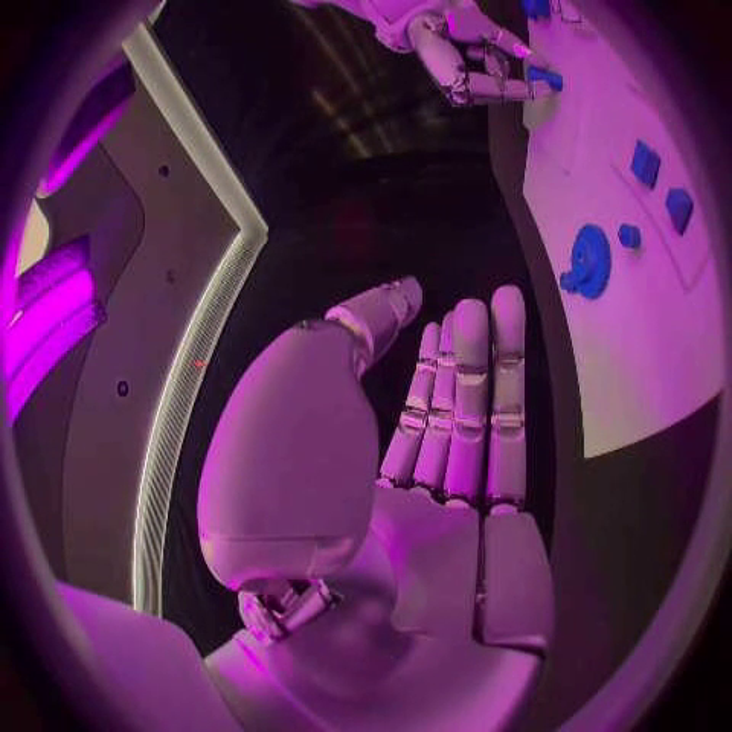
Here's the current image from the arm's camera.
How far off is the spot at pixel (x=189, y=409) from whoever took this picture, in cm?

That's 92.2 centimetres.

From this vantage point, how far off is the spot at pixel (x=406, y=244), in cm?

Roughly 76.9 centimetres from the viewpoint.

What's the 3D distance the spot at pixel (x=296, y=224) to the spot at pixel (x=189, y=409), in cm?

About 109.8 centimetres, straight-line.

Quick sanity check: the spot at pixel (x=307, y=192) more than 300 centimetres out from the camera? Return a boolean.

false

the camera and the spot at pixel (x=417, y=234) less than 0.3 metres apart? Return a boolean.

false

